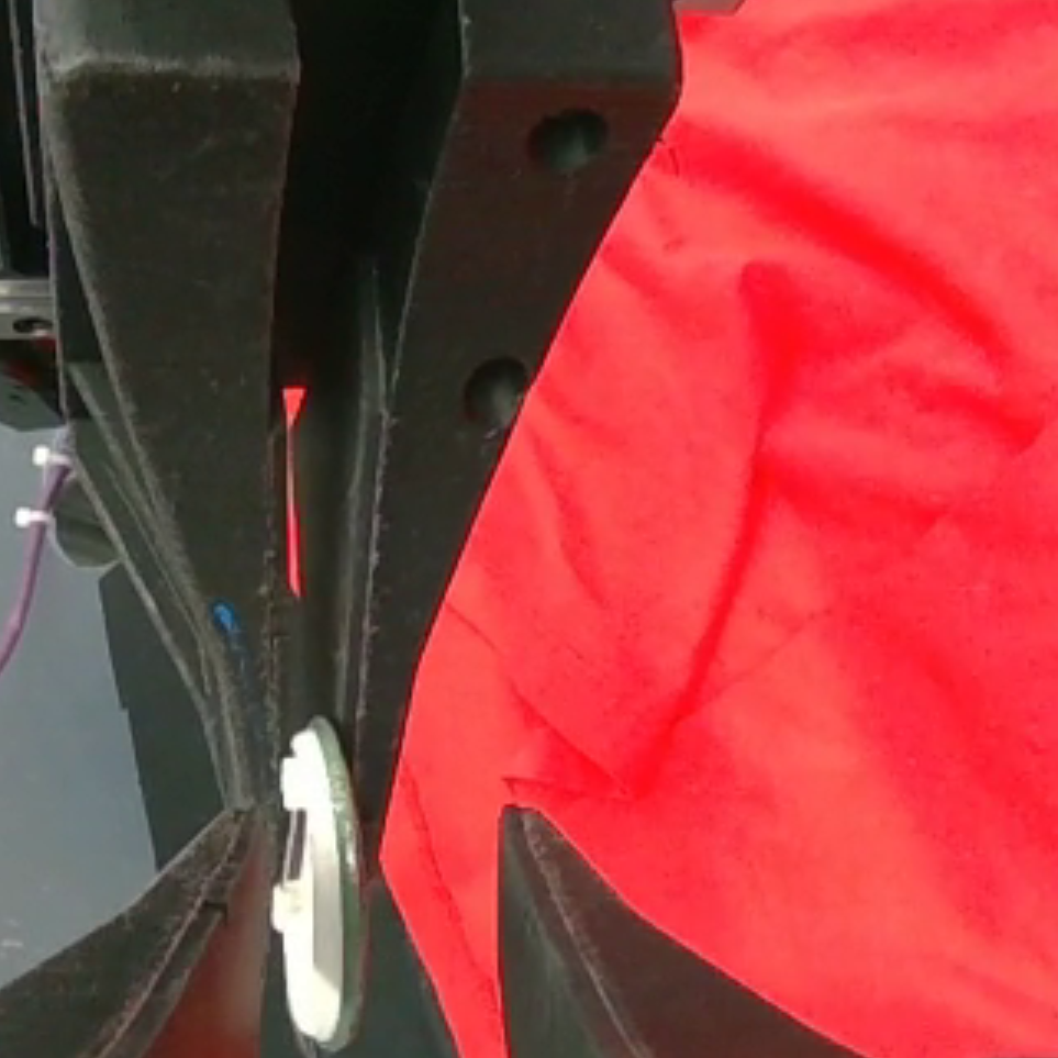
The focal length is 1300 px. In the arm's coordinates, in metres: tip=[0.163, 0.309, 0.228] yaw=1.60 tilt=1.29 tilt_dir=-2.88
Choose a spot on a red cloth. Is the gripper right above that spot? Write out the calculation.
Red cloth: pixel (954, 591)
Going straight down, the gripper lands at: (928, 980)
Error right in the image ≈ 0.019 m
Error up in the image ≈ 0.092 m
Image right, in the arm's axes = (cos(yaw), sin(yaw)) = (cos(1.60), sin(1.60)) = (-0.029, 1.000)
Image up, in the arm's axes = (-sin(yaw), cos(yaw)) = (-1.000, -0.029)
Move = error right · image right + error up · image up = 0.019 · (-0.029, 1.000) + 0.092 · (-1.000, -0.029) = (-0.093, 0.016) m
Target = tip + move = (0.163, 0.309) + (-0.093, 0.016) = (0.070, 0.325) m
Length of the move = √((-0.093)² + 0.016²) = 0.094 m
Lined up (within 0.02 m)? 0.094 ≥ 0.02, so no
